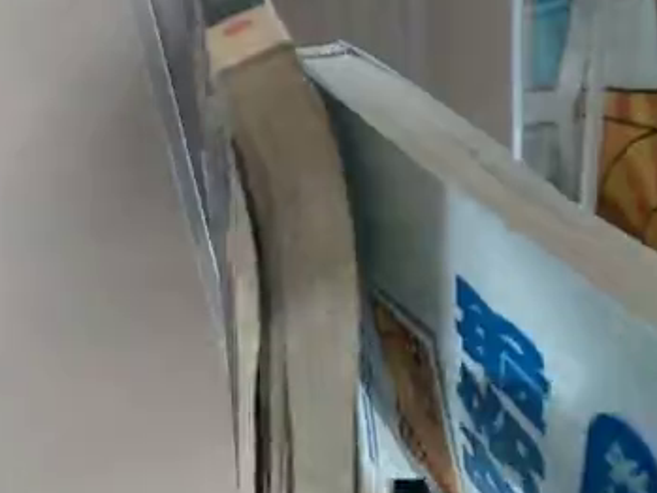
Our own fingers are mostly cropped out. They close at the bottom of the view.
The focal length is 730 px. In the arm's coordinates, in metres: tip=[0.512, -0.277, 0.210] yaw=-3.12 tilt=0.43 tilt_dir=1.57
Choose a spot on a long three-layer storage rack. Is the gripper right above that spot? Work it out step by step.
Long three-layer storage rack: pixel (177, 25)
Going straight down, the gripper lands at: (224, 121)
Offset right in the image: about -0.019 m
Offset up in the image: about 0.043 m
Image right, in the arm's axes = (cos(yaw), sin(yaw)) = (cos(-3.12), sin(-3.12)) = (-1.000, -0.022)
Image up, in the arm's axes = (-sin(yaw), cos(yaw)) = (0.022, -1.000)
Move = offset right * image right + offset up * image up = -0.019 * (-1.000, -0.022) + 0.043 * (0.022, -1.000) = (0.020, -0.043) m
Target = tip + move = (0.512, -0.277) + (0.020, -0.043) = (0.532, -0.320) m
Length of the move = sqrt(0.020^2 + (-0.043)^2) = 0.047 m
Lined up (within 0.02 m)? 0.047 >= 0.02, so no
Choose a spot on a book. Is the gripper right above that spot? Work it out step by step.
Book: pixel (292, 401)
Going straight down, the gripper lands at: (224, 121)
Offset right in the image: about 0.020 m
Offset up in the image: about 0.018 m (as if seen from straight overhead; perspective puts the point's pixel below the landing spot)
Image right, in the arm's axes = (cos(yaw), sin(yaw)) = (cos(-3.12), sin(-3.12)) = (-1.000, -0.022)
Image up, in the arm's axes = (-sin(yaw), cos(yaw)) = (0.022, -1.000)
Move = offset right * image right + offset up * image up = 0.020 * (-1.000, -0.022) + 0.018 * (0.022, -1.000) = (-0.020, -0.018) m
Target = tip + move = (0.512, -0.277) + (-0.020, -0.018) = (0.492, -0.295) m
Length of the move = sqrt((-0.020)^2 + (-0.018)^2) = 0.027 m
Lined up (within 0.02 m)? 0.027 >= 0.02, so no
